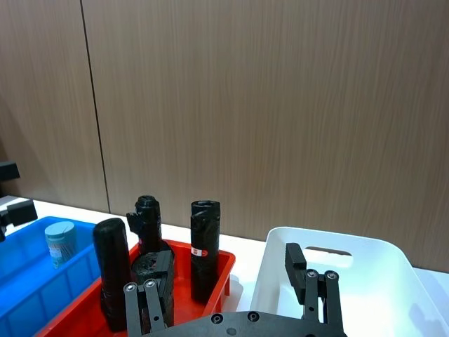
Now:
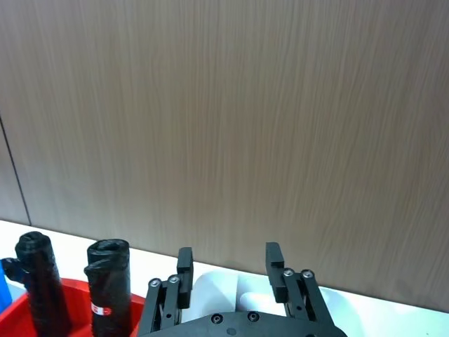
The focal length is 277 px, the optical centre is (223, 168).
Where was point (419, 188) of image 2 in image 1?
[446, 168]
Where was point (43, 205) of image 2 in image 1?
[122, 194]
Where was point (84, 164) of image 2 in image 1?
[163, 157]
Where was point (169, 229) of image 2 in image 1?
[230, 212]
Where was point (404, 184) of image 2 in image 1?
[433, 165]
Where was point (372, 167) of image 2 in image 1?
[406, 151]
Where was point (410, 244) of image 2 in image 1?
[441, 218]
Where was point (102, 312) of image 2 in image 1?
[200, 254]
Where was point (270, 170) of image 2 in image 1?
[320, 158]
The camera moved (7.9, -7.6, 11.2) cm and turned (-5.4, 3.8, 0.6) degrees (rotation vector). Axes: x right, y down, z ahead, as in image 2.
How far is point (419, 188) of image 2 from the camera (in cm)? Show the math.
Same point in image 1: (446, 168)
Lens distortion: small
Corrected for the turn = (446, 168) rotated by (5.4, -3.8, -0.6) degrees = (418, 140)
Disparity in y = 140 − 188 = -48 px
Pixels from centre = 140 − 168 = -28 px
Depth = (focal length × move down − pixels from centre × move ahead) ÷ disparity = (277 × (-7.6) − (-28) × 11.2) ÷ (-48) = (-2105.2 − (-313.6)) ÷ (-48) = -1791.6 ÷ (-48) = 37.3 cm
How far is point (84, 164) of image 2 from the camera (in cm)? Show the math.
Same point in image 1: (163, 157)
Lens distortion: small
Corrected for the turn = (163, 157) rotated by (5.4, -3.8, -0.6) degrees = (143, 131)
Disparity in x = 143 − 84 = 59 px
Pixels from centre = 143 − 223 = -80 px
Depth = (focal length × move right − pixels from centre × move ahead) ÷ disparity = (277 × 7.9 − (-80) × 11.2) ÷ 59 = (2188.3 − (-896)) ÷ 59 = 3084.3 ÷ 59 = 52.3 cm
